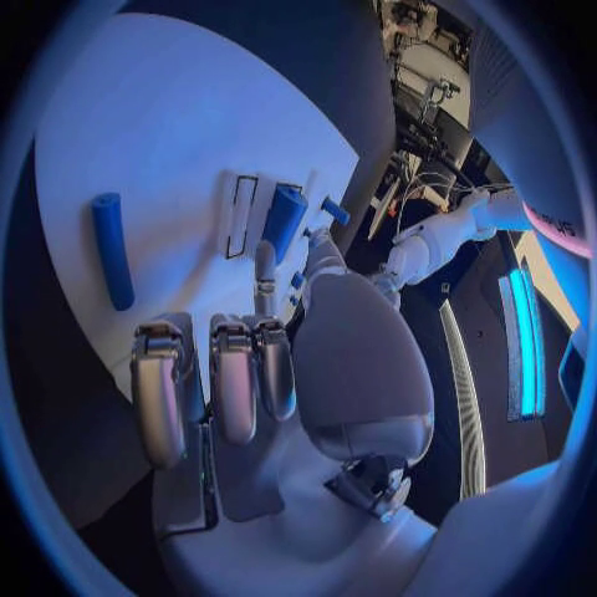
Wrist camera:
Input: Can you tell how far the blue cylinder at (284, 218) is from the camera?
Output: About 13.6 cm
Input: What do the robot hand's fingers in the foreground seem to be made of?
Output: They seem to be made of smooth, silvery metal or hard plastic.
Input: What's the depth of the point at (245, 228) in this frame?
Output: About 13.1 cm
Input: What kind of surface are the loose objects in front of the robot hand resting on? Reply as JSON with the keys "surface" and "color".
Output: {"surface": "smooth tabletop", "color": "white"}
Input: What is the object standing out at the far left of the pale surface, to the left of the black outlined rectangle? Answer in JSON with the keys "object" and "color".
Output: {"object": "cylinder", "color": "blue"}
